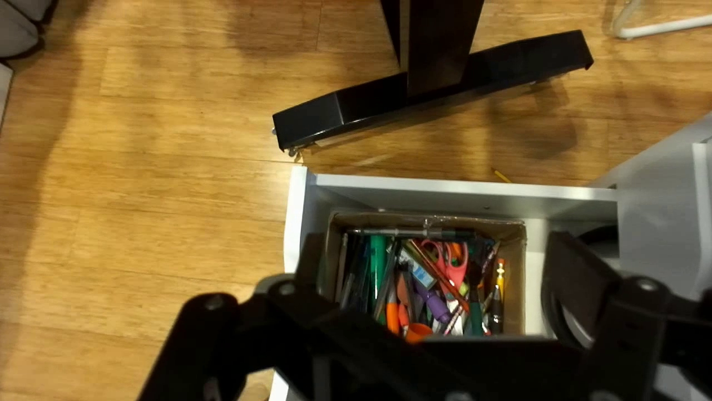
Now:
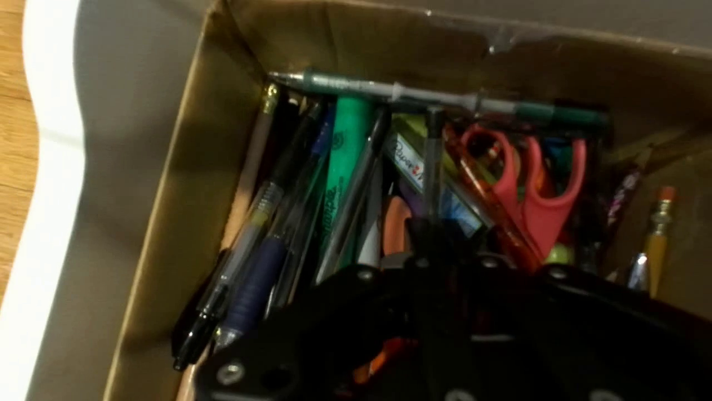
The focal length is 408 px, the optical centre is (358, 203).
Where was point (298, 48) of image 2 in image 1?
[357, 223]
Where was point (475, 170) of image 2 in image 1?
[429, 257]
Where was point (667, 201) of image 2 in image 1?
[501, 264]
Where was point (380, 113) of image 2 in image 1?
[390, 239]
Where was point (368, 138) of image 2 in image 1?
[386, 249]
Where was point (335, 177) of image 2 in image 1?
[374, 266]
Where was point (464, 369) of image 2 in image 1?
on the gripper
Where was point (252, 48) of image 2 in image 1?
[340, 224]
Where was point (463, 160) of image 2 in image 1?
[423, 254]
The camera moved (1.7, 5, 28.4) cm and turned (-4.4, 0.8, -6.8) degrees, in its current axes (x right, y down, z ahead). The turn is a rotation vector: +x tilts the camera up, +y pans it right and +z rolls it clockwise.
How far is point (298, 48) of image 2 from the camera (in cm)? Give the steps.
Match in image 1: (357, 223)
Lens distortion: small
With the camera's turn undone = (357, 223) rotated by (4.4, -0.8, 6.8) degrees = (351, 191)
Parallax in y = 191 - 48 = 143 px
Pixels from centre = 191 - 203 = -12 px
Depth = (focal length · move down - pixels from centre · move ahead) / parallax = (408 · 5 - (-12) · 28.4) / 143 = (2040 - (-340.8)) / 143 = 2380.8 / 143 = 16.6 cm
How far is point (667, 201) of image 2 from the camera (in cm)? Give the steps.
Match in image 1: (501, 264)
Lens distortion: small
With the camera's turn undone = (501, 264) rotated by (4.4, -0.8, 6.8) degrees = (487, 248)
Parallax in x = 487 - 667 = -180 px
Pixels from centre = 487 - 358 = 129 px
Depth = (focal length · move right - pixels from centre · move ahead) / parallax = (408 · 1.7 - 129 · 28.4) / (-180) = (693.6 - 3663.6) / (-180) = -2970 / (-180) = 16.5 cm
